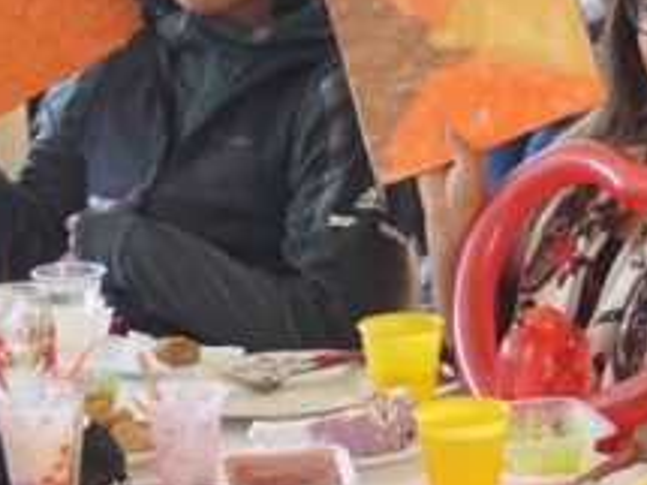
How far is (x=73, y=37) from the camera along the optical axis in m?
3.23

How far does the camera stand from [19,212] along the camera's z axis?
3529 mm

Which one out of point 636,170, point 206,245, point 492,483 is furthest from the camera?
point 206,245

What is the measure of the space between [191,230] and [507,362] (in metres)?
0.83

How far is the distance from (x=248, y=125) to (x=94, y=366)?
2.06 ft

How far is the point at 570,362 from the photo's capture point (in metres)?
2.63

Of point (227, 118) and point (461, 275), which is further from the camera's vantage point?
point (227, 118)

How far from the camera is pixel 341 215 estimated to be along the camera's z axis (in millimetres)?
3180

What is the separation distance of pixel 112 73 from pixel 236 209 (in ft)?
0.95

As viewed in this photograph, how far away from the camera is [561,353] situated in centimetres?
263

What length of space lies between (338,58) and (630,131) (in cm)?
50

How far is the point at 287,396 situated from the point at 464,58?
441 mm

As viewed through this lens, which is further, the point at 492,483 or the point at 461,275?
the point at 461,275

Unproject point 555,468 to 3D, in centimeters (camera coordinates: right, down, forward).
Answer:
(22, 22, 240)

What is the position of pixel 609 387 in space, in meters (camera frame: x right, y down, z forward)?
(0.30, 0.15, 2.64)

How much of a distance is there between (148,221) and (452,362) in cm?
60

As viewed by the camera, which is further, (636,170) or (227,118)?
(227,118)

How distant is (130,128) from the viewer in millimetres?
3450

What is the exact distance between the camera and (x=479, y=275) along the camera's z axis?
9.17 ft

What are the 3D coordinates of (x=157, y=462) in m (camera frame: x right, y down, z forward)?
(-0.16, 0.21, 2.45)

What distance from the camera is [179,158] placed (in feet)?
11.1

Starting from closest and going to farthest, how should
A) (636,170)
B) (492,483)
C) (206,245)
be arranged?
1. (492,483)
2. (636,170)
3. (206,245)

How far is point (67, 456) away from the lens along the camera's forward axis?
236 cm
